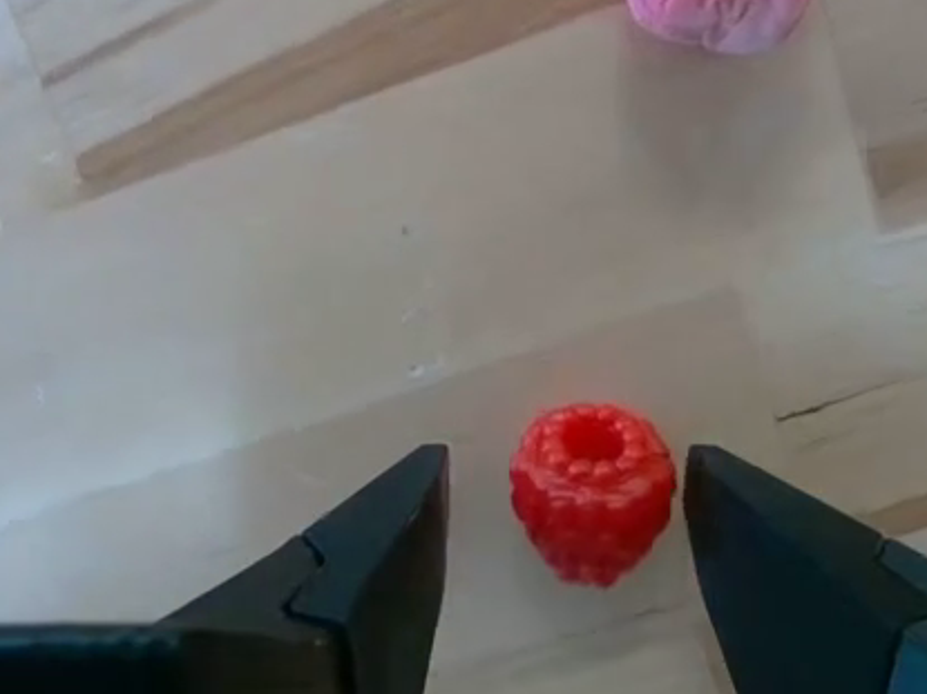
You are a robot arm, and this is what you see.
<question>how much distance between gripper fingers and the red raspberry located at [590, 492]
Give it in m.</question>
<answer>approximately 0.010m</answer>
